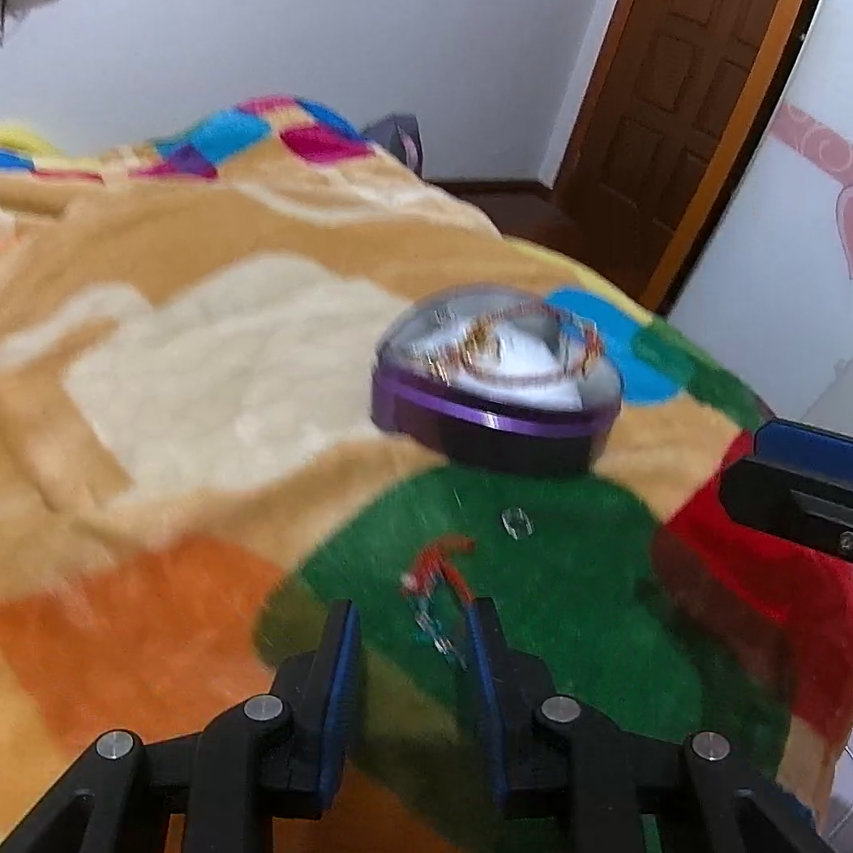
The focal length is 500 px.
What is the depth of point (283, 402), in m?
0.20
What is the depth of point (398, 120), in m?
1.15
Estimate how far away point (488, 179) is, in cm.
177.9
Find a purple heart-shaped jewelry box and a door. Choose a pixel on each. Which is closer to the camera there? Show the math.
Purple heart-shaped jewelry box: at (493, 403), depth ≈ 17.4 cm
Door: at (681, 120), depth ≈ 121.8 cm
Compare the depths: 17.4 < 121.8
Closer: purple heart-shaped jewelry box
